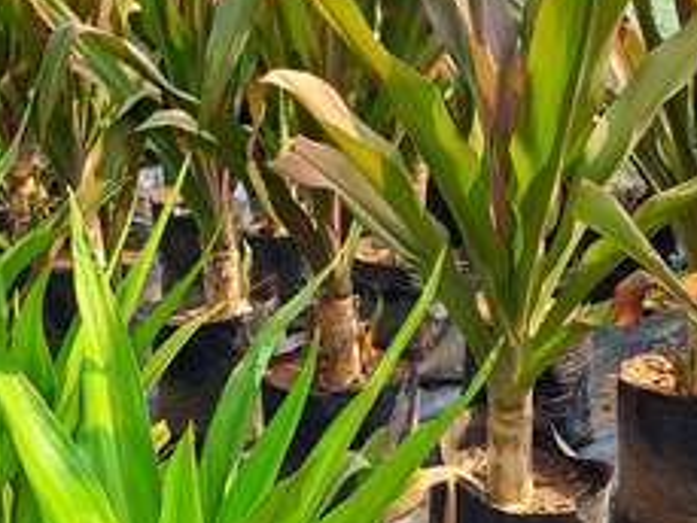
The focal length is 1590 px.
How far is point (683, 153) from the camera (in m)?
2.28
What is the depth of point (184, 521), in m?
1.34
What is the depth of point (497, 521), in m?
2.08
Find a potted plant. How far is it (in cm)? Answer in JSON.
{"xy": [500, 190], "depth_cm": 189.3}
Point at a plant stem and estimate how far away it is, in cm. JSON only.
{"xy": [509, 445], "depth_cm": 209.6}
